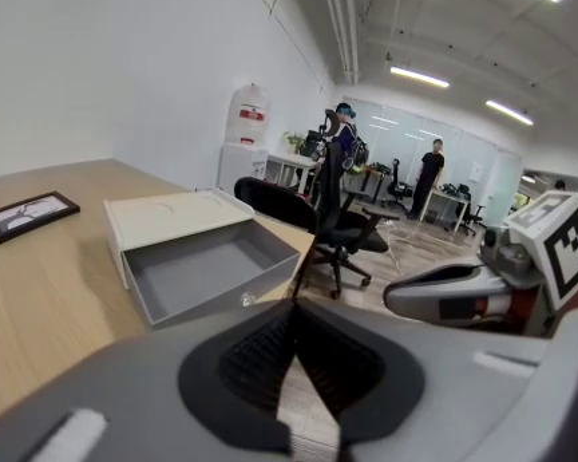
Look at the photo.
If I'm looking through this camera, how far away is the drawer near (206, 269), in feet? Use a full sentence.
The drawer near (206, 269) lies at roughly 1.0 feet from the camera.
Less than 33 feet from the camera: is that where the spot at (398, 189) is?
yes
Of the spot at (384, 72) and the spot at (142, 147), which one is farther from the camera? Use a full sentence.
Of the spot at (142, 147) and the spot at (384, 72), the more remote from the camera is the spot at (384, 72).
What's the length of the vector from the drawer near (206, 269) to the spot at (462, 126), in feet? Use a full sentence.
Going straight from the drawer near (206, 269) to the spot at (462, 126) covers 18.4 feet.
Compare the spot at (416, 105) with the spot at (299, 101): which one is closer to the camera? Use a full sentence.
The spot at (416, 105) and the spot at (299, 101) differ in depth, and the closer of them is the spot at (299, 101).
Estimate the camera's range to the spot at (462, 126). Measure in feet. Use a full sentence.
Relative to the camera, the spot at (462, 126) sits at a depth of 11.0 feet.
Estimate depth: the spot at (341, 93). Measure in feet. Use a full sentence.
Seen from the camera, the spot at (341, 93) lies at a depth of 13.1 feet.
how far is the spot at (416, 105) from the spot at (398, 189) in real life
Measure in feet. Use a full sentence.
Taking depth into account, the spot at (398, 189) and the spot at (416, 105) are 6.7 feet apart.
